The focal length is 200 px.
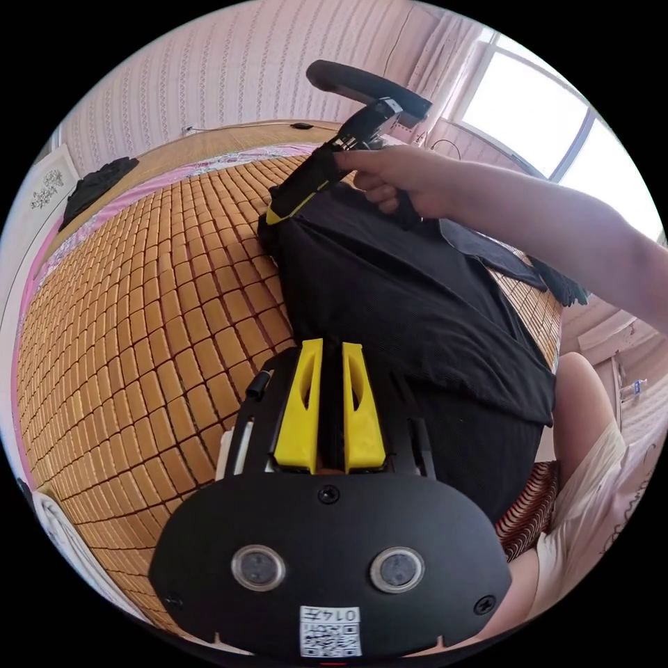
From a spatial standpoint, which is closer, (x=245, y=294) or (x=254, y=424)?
(x=254, y=424)

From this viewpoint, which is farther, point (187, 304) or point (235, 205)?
point (235, 205)

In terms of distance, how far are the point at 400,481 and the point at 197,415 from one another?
15.9cm

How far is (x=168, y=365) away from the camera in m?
0.142

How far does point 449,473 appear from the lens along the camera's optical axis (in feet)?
0.474

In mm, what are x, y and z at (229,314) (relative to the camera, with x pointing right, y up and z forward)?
(-104, 26, 175)

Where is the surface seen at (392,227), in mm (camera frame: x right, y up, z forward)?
(95, 188, 285)

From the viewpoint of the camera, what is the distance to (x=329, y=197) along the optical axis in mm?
288

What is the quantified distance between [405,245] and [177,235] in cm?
34.2

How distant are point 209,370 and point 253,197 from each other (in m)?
0.295

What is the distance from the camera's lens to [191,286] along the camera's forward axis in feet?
0.582

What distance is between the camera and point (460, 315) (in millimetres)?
225

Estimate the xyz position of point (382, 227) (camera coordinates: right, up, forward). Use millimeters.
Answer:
(75, 182, 278)

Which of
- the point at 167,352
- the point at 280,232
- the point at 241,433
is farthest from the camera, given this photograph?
the point at 280,232

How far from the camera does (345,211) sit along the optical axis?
0.278m

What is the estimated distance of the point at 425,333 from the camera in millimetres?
194

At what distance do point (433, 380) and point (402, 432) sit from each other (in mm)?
128

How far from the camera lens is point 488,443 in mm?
163

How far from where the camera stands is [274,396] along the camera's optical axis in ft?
0.268

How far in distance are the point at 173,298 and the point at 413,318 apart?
262 millimetres

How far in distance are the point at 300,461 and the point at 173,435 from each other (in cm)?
14.3

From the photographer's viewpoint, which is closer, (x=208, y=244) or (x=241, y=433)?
(x=241, y=433)

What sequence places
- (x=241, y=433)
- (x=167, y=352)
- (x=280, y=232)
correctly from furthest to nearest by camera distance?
1. (x=280, y=232)
2. (x=167, y=352)
3. (x=241, y=433)
